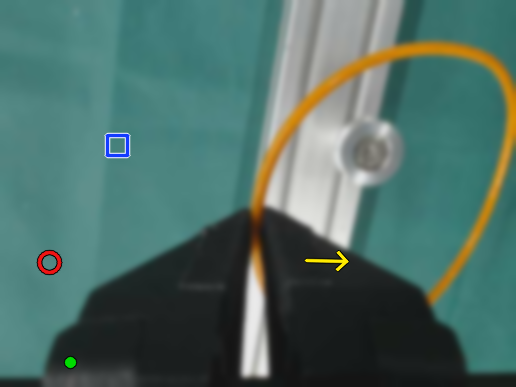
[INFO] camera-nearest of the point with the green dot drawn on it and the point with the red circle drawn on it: the point with the green dot drawn on it
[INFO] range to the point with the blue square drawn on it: 31 centimeters
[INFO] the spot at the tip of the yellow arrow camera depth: 9 centimeters
